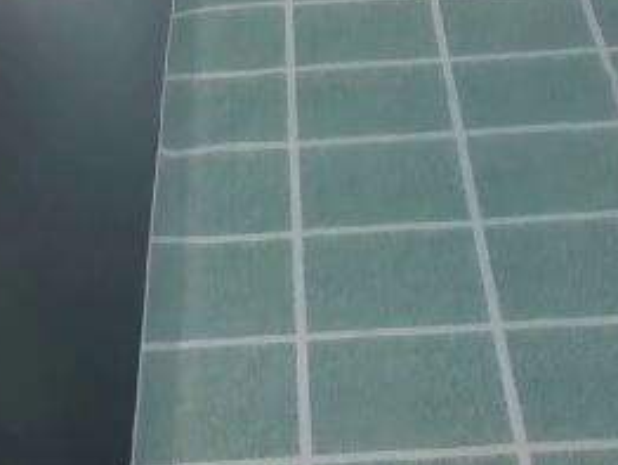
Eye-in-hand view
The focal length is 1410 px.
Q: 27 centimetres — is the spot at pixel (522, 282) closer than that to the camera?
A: No.
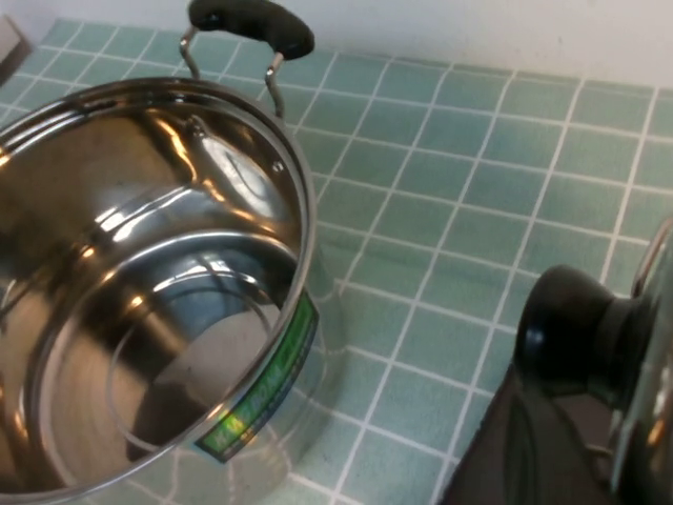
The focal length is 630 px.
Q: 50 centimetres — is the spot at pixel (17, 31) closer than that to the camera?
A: No.
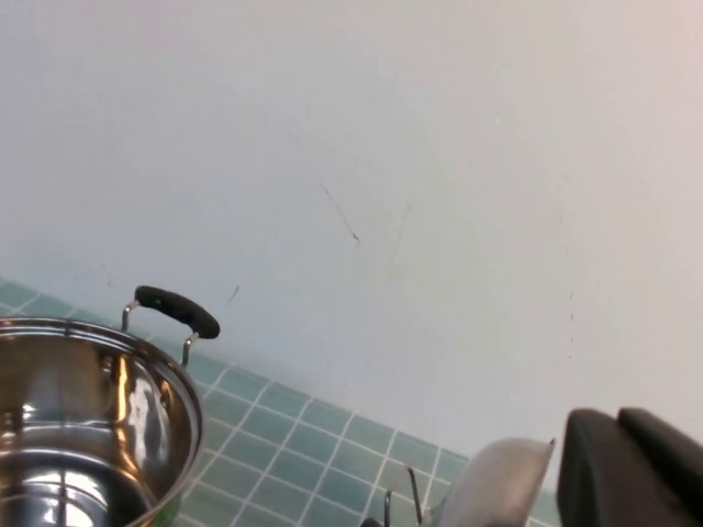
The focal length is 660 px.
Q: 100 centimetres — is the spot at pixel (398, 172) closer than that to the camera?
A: Yes.
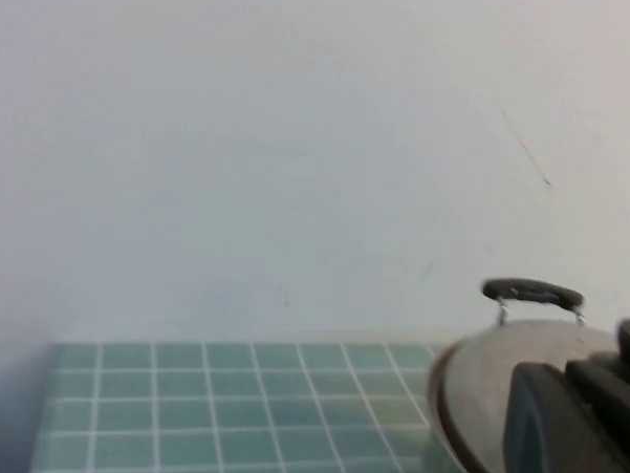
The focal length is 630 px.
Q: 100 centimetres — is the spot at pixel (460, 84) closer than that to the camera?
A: Yes.
